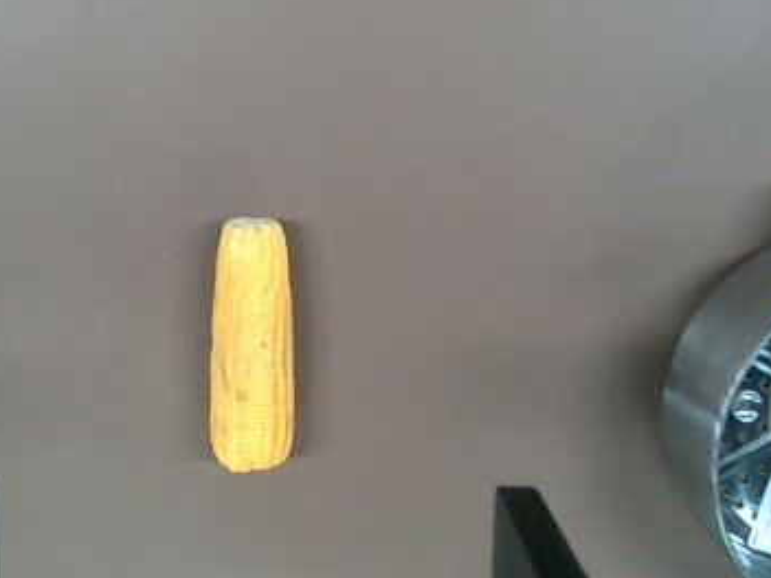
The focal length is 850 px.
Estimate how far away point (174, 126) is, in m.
0.530
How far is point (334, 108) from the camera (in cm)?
52.5
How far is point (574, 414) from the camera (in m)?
0.553
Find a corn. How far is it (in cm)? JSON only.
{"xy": [251, 315], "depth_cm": 50.4}
